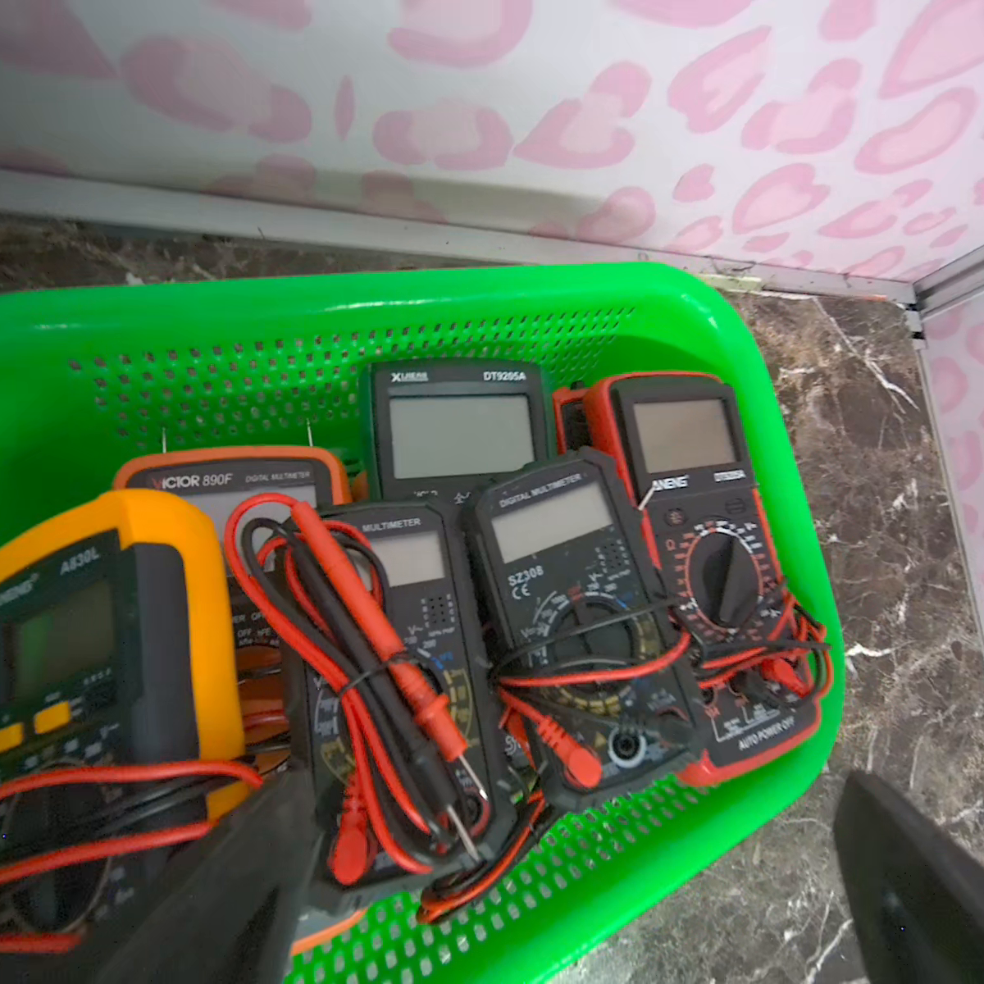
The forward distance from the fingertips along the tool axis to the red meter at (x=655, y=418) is 19.8 cm.
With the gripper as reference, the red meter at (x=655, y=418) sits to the right.
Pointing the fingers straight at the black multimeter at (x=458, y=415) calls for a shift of 5.2 cm left and 0.5 cm up.
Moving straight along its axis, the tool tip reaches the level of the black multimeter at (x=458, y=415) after 17.1 cm.
